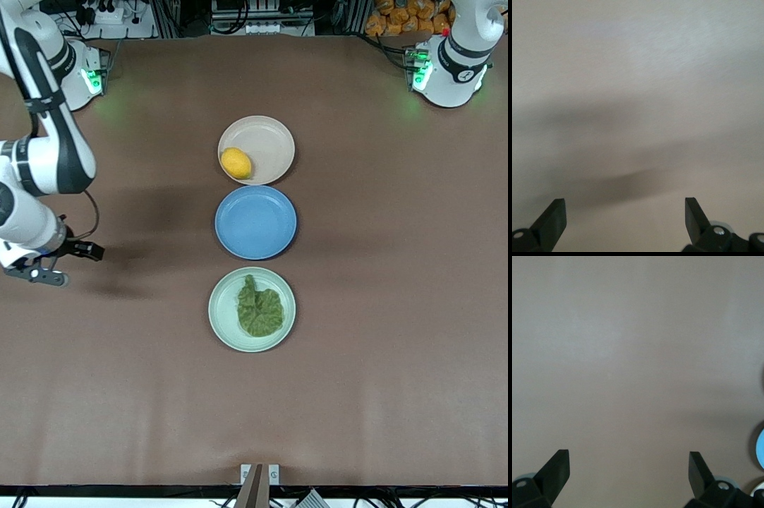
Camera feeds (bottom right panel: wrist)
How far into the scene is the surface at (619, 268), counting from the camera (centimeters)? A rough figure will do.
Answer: 60
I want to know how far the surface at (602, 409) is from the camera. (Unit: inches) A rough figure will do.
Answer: 26
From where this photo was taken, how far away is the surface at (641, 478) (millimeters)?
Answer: 664
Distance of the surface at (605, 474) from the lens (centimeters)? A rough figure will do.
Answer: 67
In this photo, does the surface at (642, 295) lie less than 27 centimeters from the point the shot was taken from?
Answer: nope
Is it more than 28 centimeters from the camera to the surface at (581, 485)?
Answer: yep
